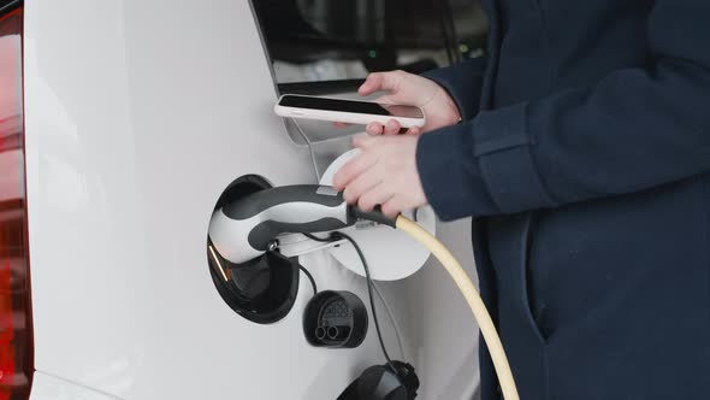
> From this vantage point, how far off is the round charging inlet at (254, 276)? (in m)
About 1.010 m.
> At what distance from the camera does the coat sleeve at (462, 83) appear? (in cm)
About 102.8 cm.
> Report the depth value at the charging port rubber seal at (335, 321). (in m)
About 0.992 m.
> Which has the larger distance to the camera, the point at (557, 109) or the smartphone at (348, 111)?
The smartphone at (348, 111).
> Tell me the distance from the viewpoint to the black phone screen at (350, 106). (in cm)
About 96.5 cm.
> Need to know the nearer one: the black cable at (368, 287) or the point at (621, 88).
The point at (621, 88).
